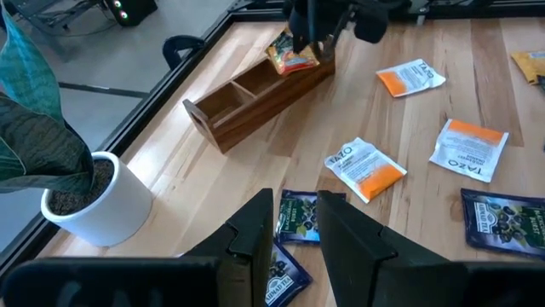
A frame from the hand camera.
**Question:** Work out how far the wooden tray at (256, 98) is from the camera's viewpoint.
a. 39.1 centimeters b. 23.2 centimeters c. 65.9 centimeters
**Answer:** a

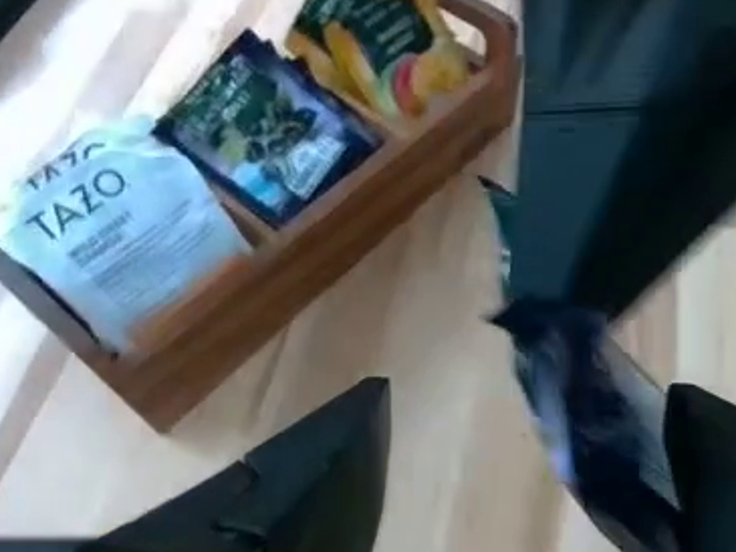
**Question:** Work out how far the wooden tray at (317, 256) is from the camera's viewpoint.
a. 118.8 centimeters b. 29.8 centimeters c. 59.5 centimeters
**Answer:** b

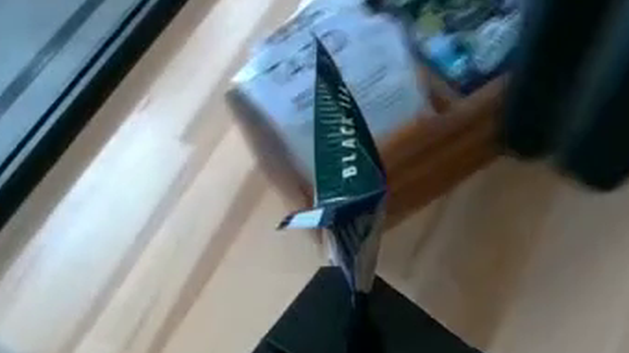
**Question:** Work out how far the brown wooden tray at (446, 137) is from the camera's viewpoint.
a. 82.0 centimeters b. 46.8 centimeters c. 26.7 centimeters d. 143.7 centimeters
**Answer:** c

